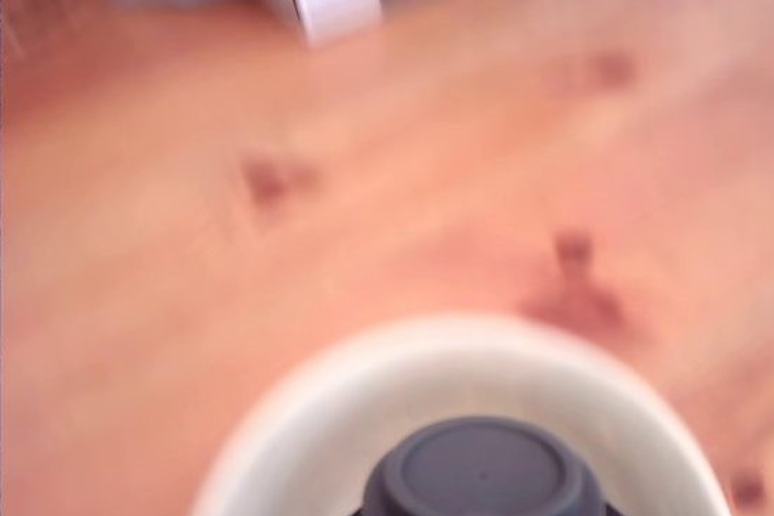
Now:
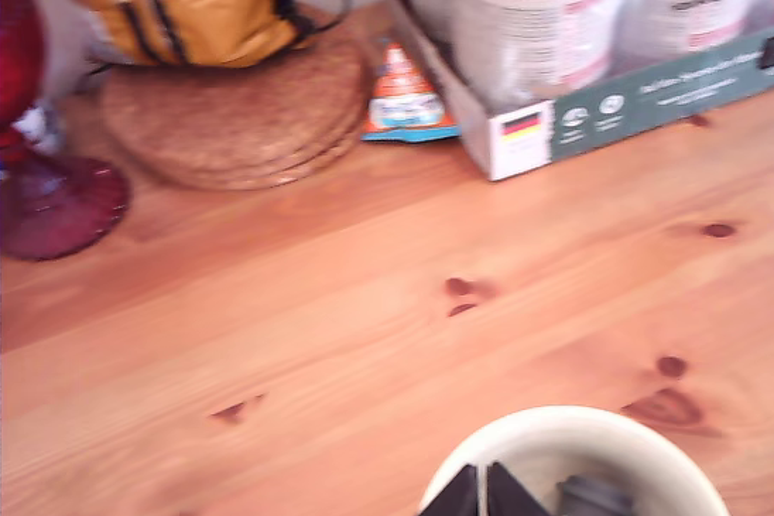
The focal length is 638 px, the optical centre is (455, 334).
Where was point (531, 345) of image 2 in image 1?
[384, 241]
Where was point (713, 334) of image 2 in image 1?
[621, 199]
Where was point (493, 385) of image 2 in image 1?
[335, 302]
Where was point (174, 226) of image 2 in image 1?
out of view
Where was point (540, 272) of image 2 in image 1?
[386, 142]
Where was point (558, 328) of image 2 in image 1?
[419, 214]
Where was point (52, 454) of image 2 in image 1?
out of view
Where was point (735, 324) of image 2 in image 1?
[646, 184]
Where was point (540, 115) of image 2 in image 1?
out of view
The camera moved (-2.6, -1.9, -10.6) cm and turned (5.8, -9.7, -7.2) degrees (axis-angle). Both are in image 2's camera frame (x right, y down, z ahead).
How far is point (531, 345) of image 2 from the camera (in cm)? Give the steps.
Match in image 1: (384, 241)
Lens distortion: small
Corrected for the turn = (384, 241) rotated by (-5.8, 9.7, 7.2) degrees = (500, 305)
Parallax in y = 305 - 345 = -40 px
Pixels from centre = 305 - 334 = -29 px
Depth = (focal length * move down - pixels from centre * move ahead) / parallax = (638 * (-1.9) - (-29) * (-10.6)) / (-40) = (-1212.2 - 307.4) / (-40) = -1519.6 / (-40) = 38.0 cm
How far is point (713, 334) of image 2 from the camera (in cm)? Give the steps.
Match in image 1: (621, 199)
Lens distortion: small
Corrected for the turn = (621, 199) rotated by (-5.8, 9.7, 7.2) degrees = (752, 289)
Parallax in y = 289 - 334 = -45 px
Pixels from centre = 289 - 334 = -45 px
Depth = (focal length * move down - pixels from centre * move ahead) / parallax = (638 * (-1.9) - (-45) * (-10.6)) / (-45) = (-1212.2 - 477) / (-45) = -1689.2 / (-45) = 37.5 cm
